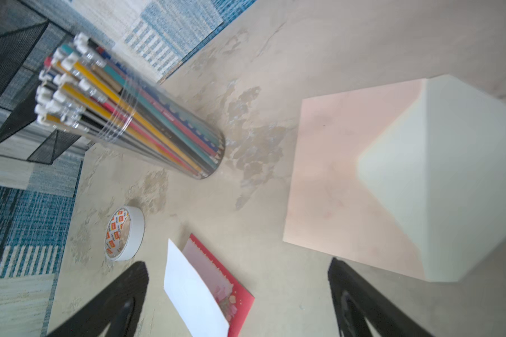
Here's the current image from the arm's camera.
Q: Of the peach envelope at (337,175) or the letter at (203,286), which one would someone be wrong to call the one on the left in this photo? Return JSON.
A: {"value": "the peach envelope"}
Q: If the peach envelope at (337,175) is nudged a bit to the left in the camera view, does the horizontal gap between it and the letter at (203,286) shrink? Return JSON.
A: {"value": "yes"}
